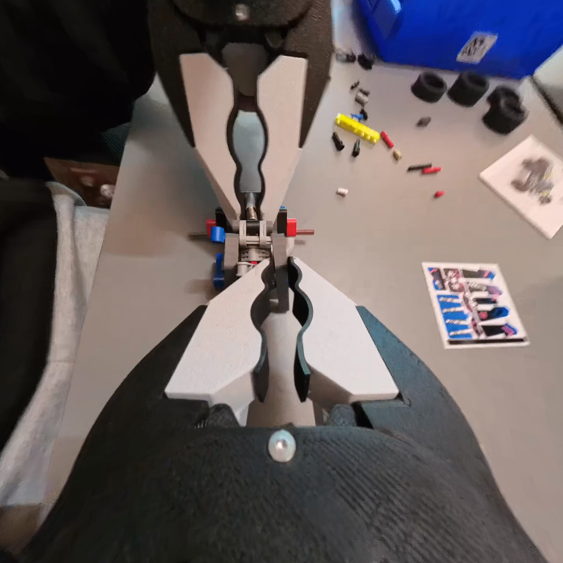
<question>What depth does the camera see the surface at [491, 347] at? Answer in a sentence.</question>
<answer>Its depth is about 20.5 cm.</answer>
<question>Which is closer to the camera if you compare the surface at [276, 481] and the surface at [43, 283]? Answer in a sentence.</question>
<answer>That would be the surface at [276, 481].</answer>
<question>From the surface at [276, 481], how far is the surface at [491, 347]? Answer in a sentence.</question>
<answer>It comes to 24.4 cm.</answer>
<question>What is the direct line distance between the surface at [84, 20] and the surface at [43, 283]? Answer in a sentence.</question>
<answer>They're about 19.5 cm apart.</answer>
